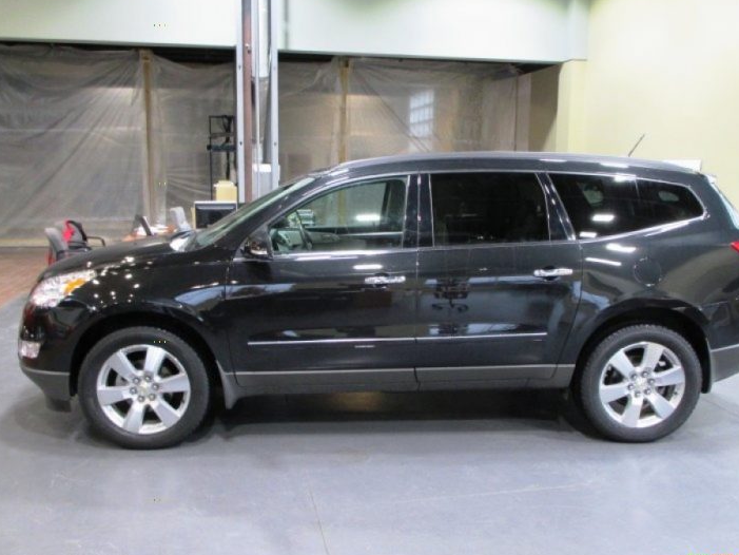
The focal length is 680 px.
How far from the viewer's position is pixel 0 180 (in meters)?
11.9

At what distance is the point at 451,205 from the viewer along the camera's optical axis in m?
3.80

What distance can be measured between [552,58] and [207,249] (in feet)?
28.4

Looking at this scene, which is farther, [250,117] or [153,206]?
[153,206]

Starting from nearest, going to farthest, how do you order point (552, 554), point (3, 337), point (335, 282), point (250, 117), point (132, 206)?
point (552, 554)
point (335, 282)
point (3, 337)
point (250, 117)
point (132, 206)

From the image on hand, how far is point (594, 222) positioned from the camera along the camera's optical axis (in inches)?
150

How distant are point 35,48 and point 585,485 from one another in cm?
1178

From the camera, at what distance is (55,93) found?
1180 centimetres

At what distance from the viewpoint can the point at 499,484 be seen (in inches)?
132

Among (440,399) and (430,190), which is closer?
(430,190)

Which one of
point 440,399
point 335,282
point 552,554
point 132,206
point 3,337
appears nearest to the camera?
point 552,554

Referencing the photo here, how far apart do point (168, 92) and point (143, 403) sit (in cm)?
976

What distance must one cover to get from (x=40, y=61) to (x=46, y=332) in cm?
989

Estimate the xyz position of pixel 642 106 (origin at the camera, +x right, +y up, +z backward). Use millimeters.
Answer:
(3739, 2345, -9346)

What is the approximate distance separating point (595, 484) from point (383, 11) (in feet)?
28.0

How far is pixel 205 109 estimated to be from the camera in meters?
12.4

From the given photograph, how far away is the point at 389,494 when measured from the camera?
10.6 ft

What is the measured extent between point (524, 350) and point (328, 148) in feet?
30.8

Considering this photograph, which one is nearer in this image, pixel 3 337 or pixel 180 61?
pixel 3 337

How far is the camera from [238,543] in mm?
2805

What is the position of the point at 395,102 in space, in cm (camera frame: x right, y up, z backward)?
(48, 319, -1247)

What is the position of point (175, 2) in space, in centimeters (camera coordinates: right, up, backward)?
(-270, 383, -949)

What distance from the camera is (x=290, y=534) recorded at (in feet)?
9.47
